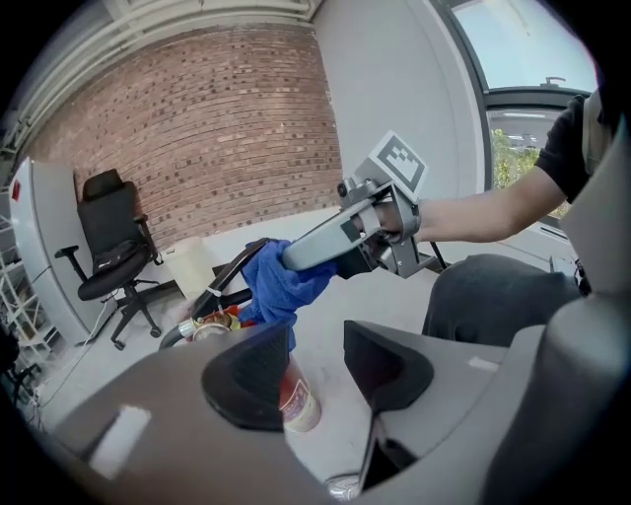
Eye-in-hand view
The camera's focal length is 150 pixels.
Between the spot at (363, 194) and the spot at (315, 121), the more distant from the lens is the spot at (315, 121).
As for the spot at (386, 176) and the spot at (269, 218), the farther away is the spot at (269, 218).
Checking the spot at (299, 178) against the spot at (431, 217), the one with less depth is the spot at (431, 217).
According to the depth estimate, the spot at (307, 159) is 121 cm from the camera.
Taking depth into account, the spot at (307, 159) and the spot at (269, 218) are 63 cm apart.
